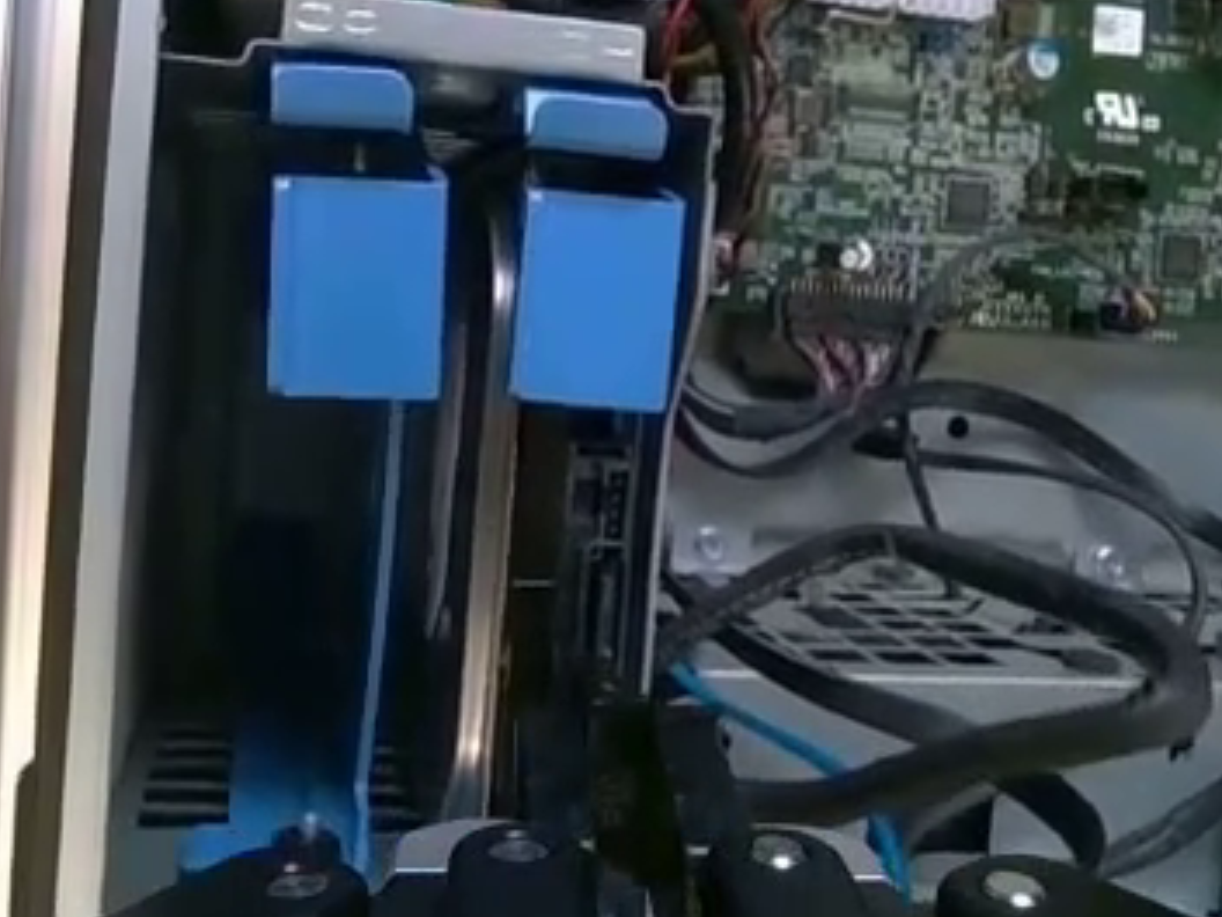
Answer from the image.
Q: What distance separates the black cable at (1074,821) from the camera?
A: 23.0 cm
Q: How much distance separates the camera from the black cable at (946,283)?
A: 31.2 cm
